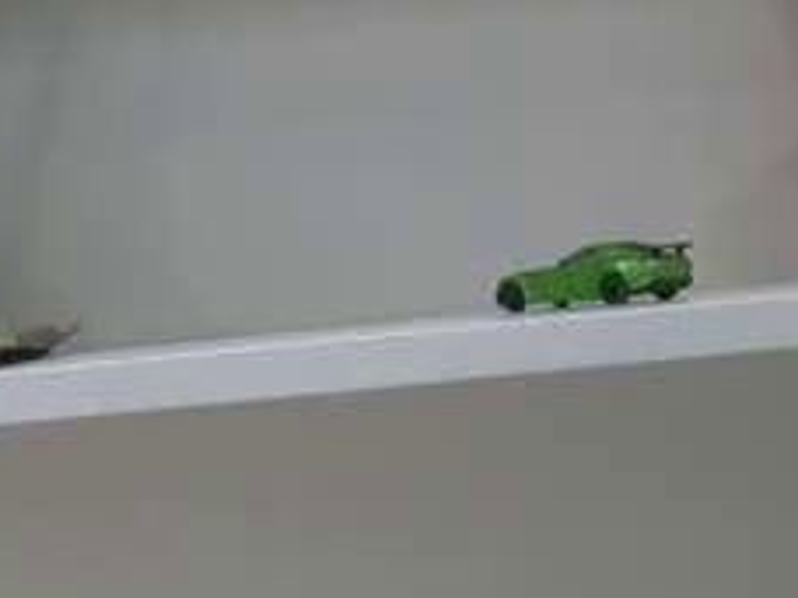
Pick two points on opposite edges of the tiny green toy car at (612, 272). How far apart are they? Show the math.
True size: about 7.5 cm
Edges: (500, 280), (689, 267)
Apparent size = sqrt((689 - 500)^2 + (280 - 267)^2) = 189 px
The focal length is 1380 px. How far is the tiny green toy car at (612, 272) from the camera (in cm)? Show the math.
Distance from the camera = focal length * true size / apparent size = 1380 * 7.5 / 189 = 54.8 cm
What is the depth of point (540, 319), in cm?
46.2
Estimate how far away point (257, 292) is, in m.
0.699
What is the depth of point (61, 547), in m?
0.707
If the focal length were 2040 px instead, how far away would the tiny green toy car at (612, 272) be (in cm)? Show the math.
Distance from the camera = focal length * true size / apparent size = 2040 * 7.5 / 189 = 81.0 cm
